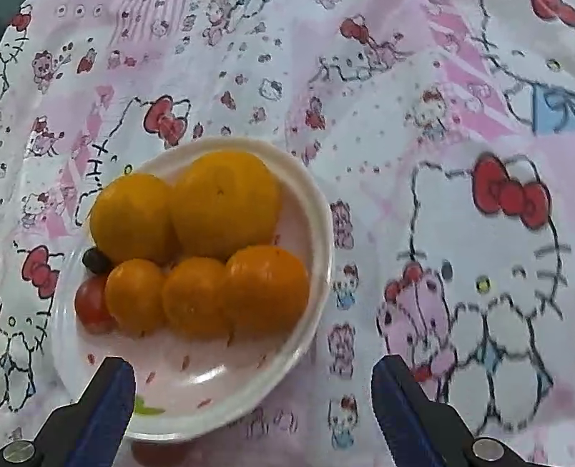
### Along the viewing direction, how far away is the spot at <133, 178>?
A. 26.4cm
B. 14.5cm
A

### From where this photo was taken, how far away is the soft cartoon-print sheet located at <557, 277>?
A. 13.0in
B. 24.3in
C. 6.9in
C

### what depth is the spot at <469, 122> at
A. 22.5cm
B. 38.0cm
A

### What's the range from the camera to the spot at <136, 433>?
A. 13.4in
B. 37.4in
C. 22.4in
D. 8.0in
D

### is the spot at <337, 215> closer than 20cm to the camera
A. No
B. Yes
A

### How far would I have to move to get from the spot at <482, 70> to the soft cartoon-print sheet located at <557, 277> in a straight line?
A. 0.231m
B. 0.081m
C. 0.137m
C

